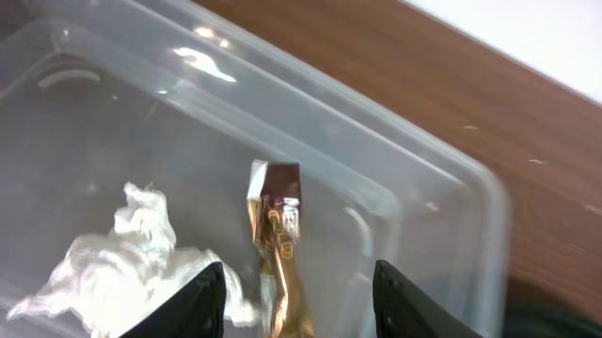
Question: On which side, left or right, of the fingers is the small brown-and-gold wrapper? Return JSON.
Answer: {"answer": "left"}

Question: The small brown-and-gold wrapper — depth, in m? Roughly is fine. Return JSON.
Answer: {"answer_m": 0.20}

